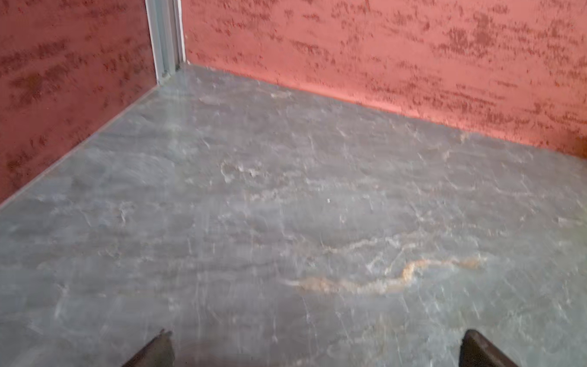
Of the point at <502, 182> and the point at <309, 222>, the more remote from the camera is the point at <502, 182>.
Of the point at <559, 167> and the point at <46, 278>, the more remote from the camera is the point at <559, 167>.
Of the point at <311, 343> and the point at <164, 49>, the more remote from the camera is the point at <164, 49>.
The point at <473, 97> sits 17.1 in from the camera.
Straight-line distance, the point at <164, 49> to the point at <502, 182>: 19.6 in.
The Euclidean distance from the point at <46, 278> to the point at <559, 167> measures 22.4 in.
